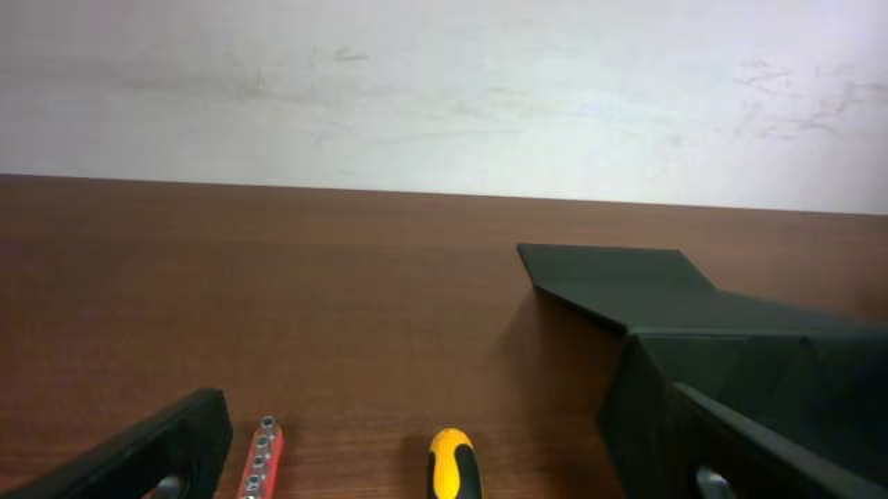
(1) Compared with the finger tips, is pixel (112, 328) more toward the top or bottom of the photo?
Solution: top
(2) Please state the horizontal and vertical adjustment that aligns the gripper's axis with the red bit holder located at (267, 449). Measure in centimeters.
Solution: 10.1cm to the left, then 14.1cm down
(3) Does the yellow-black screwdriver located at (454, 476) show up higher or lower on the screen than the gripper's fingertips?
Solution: lower
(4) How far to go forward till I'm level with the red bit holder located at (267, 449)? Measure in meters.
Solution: 0.107m
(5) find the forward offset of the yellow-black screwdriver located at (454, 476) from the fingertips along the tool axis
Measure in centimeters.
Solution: 8.8cm
